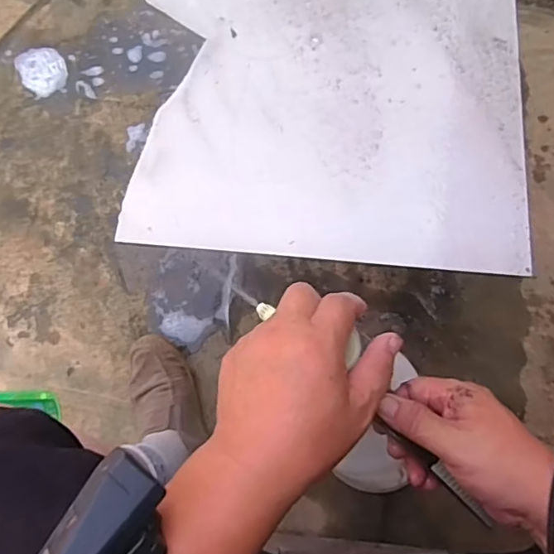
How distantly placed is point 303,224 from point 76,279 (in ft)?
1.581

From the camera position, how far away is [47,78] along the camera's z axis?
36.98 inches

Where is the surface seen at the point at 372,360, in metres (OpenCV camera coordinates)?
(0.062, 0.053, 0.345)

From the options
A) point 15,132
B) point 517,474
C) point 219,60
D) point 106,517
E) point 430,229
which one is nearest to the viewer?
point 106,517

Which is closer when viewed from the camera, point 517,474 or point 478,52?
point 517,474

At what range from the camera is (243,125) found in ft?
1.880

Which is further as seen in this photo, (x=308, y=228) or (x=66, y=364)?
(x=66, y=364)

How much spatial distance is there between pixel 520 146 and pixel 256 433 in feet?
1.416

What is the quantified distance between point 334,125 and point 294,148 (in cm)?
5.3

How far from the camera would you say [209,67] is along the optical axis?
593mm

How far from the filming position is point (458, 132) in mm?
551

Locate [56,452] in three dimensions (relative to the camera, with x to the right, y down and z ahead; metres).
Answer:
(-0.165, 0.129, 0.404)

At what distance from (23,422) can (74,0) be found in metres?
0.896

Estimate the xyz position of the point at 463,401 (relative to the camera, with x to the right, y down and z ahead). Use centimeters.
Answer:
(13.1, 8.6, 37.9)

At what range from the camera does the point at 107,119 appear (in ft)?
3.019

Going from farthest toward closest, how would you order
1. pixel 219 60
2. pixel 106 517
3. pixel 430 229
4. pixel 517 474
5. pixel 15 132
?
pixel 15 132 > pixel 219 60 > pixel 430 229 > pixel 517 474 > pixel 106 517

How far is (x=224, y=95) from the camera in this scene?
22.93 inches

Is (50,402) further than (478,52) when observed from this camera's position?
Yes

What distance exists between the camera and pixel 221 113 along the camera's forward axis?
57.8cm

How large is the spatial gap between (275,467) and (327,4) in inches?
21.19

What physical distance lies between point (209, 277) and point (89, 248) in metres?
0.208

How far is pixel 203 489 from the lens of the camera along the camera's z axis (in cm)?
29.5

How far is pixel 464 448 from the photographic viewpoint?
35.4 cm
